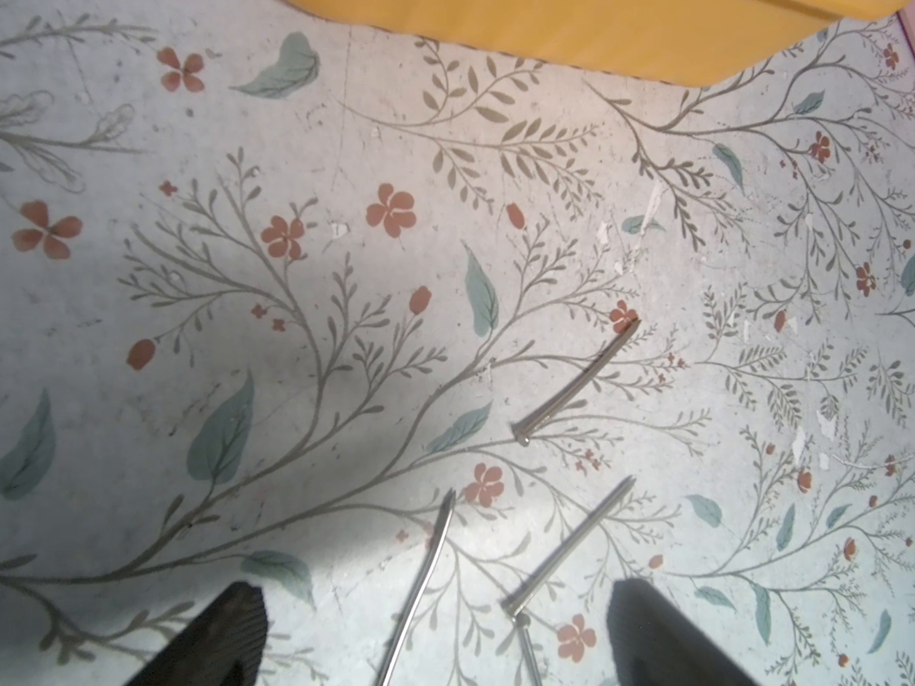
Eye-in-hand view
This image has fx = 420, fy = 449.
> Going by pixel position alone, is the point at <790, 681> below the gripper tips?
Yes
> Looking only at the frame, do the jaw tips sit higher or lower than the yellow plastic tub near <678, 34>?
Lower
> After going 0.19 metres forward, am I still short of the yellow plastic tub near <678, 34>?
No
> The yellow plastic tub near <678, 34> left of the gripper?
No
